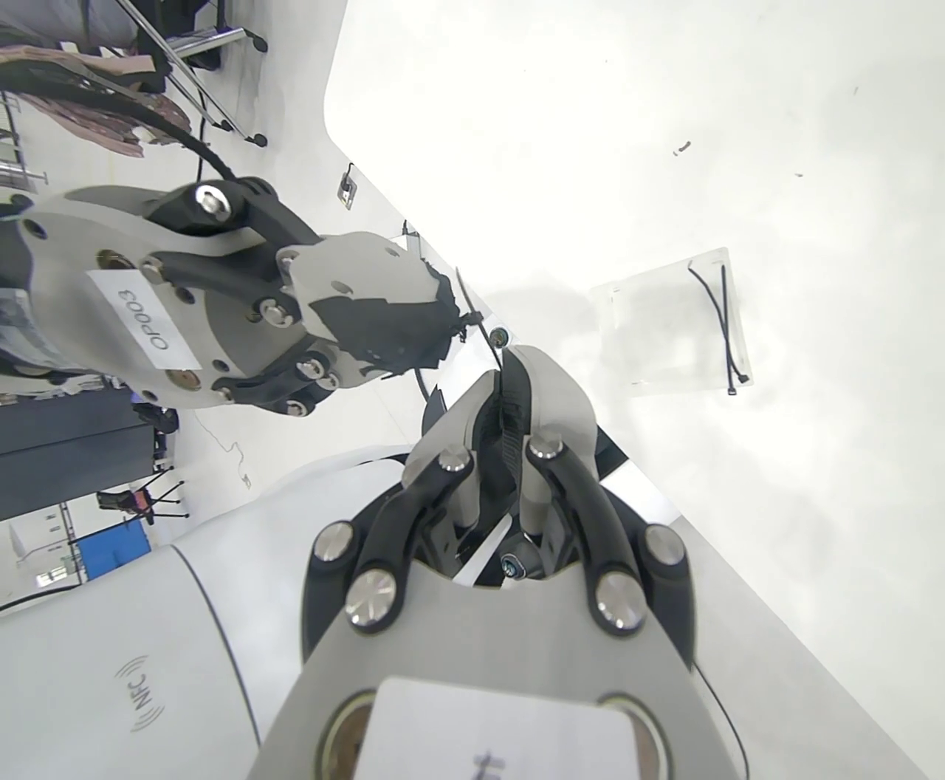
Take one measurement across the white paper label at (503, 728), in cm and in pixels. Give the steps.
Real size ~ 3.7 cm
Opposite edges: (368, 728), (632, 728)
Size in pixels = 632 - 368 = 264 px
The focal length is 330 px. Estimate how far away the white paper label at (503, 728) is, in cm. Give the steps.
Distance from the camera = focal length * real size / size in pixels = 330 * 3.7 / 264 = 4.6 cm
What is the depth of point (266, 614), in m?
0.25
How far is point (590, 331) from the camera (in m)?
0.31
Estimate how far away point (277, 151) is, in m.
1.85
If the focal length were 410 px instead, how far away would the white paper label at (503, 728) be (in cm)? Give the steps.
Distance from the camera = focal length * real size / size in pixels = 410 * 3.7 / 264 = 5.7 cm
